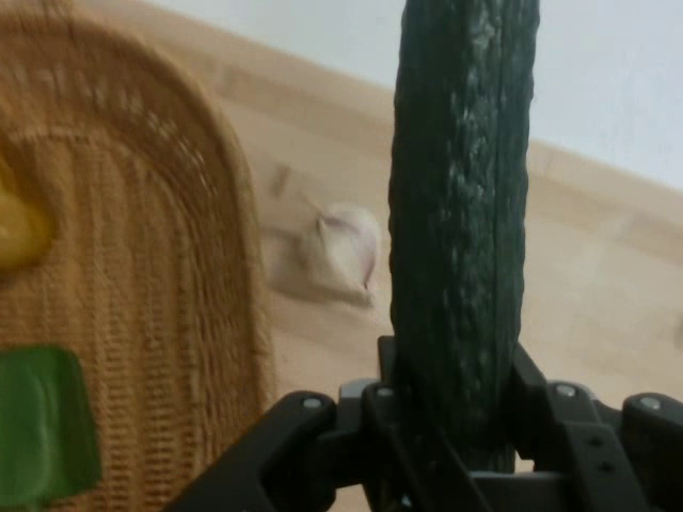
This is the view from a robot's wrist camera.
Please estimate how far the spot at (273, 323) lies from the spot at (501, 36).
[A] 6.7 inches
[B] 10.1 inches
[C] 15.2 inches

[B] 10.1 inches

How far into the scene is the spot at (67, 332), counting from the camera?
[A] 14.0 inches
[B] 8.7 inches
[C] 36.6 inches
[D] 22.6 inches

[A] 14.0 inches

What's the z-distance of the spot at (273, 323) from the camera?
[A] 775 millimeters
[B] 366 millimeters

[B] 366 millimeters

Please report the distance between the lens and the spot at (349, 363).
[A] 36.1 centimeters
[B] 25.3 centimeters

[A] 36.1 centimeters

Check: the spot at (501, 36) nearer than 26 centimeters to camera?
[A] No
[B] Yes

[B] Yes

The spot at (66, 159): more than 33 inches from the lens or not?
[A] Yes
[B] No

[B] No

